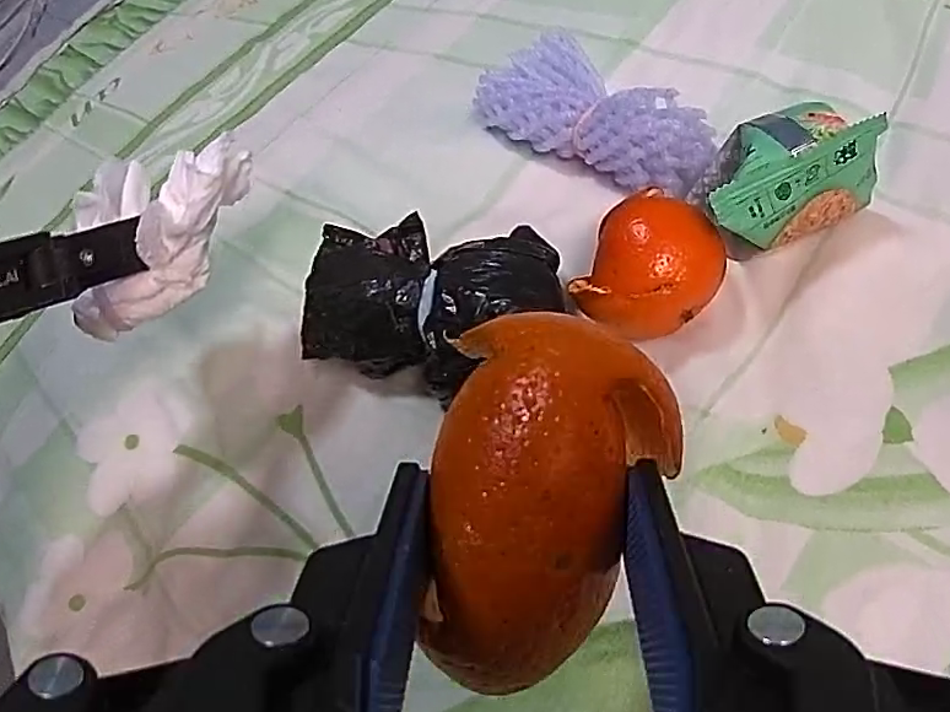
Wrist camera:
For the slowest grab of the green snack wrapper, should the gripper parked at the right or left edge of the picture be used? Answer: left
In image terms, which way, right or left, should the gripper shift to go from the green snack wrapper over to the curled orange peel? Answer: left
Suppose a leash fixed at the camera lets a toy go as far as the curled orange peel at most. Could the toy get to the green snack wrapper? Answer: no
